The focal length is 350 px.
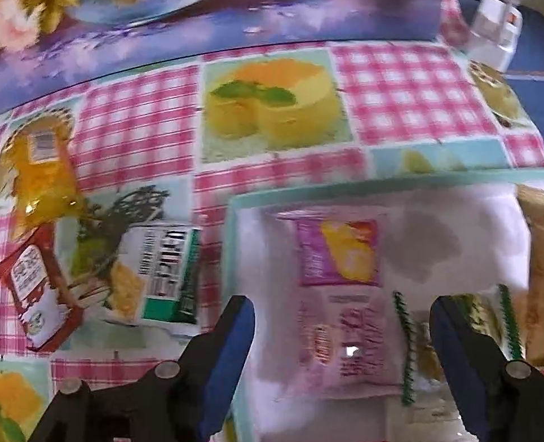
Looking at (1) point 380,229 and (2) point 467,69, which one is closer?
(1) point 380,229

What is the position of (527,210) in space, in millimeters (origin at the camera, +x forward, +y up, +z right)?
(136, 5, 125)

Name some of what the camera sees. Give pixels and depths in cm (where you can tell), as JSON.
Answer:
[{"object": "yellow packet", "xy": [40, 176]}, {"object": "pink packet", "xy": [341, 255], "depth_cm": 16.7}]

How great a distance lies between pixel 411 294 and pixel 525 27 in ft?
1.316

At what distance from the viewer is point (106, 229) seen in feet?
0.771

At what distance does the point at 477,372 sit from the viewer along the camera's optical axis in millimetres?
67

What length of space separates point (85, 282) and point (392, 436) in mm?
218

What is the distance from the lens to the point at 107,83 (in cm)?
30.4

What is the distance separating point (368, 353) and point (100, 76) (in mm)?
350

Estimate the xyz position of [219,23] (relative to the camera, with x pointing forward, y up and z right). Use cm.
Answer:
(27.9, 17.8, -5.6)

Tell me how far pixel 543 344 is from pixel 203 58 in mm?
340

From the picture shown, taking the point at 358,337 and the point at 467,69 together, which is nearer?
the point at 358,337

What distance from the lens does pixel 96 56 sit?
11.38 inches

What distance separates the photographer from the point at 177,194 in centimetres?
24.0

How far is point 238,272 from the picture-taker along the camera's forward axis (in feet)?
0.652

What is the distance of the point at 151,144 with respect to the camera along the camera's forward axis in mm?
262

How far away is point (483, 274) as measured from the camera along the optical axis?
0.191m

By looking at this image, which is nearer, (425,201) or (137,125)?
(425,201)
